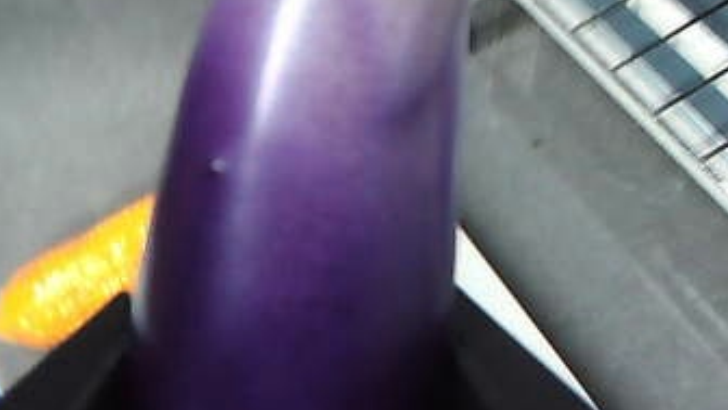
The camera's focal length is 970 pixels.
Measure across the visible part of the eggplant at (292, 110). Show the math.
True size ≈ 2.7 cm
Edges: (181, 100), (455, 126)
Apparent size = √((455 - 181)² + (126 - 100)²) = 275 px
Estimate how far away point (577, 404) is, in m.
0.091
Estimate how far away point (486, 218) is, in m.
0.425
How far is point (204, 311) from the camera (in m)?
0.087
